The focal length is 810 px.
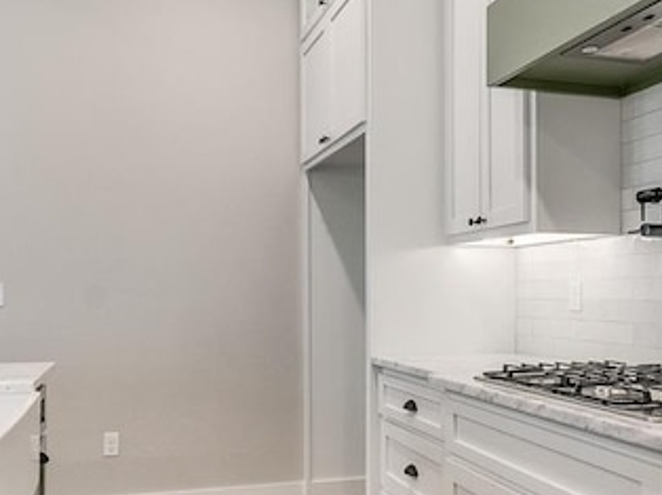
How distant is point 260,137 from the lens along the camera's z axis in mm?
4347

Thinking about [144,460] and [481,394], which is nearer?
[481,394]

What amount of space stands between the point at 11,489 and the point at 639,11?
5.90ft

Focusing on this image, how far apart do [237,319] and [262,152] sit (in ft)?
2.91

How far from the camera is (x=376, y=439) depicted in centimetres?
312

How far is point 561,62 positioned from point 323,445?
2.64m

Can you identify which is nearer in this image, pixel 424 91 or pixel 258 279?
pixel 424 91

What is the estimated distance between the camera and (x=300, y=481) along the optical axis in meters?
4.27

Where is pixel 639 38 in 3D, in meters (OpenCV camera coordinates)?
(0.79, -0.53, 2.04)

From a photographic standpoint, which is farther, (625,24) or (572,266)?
(572,266)

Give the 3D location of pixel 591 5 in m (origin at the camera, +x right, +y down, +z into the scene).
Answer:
(0.62, -0.57, 1.90)

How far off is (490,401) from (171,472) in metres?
2.53

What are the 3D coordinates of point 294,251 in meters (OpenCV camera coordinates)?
(-0.19, 0.03, 4.34)

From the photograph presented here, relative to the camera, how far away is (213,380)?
13.8 ft

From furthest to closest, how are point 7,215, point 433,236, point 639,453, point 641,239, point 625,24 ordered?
point 7,215 > point 433,236 > point 641,239 > point 625,24 > point 639,453

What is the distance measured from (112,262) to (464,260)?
1867mm

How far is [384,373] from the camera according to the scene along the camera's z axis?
3.02 m

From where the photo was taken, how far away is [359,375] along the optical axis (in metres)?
4.35

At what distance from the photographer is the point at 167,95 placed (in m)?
4.25

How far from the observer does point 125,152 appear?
418 cm

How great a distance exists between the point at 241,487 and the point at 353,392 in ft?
2.49

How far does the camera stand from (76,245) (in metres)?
4.10

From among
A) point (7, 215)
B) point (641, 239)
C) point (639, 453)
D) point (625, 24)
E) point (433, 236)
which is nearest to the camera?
point (639, 453)
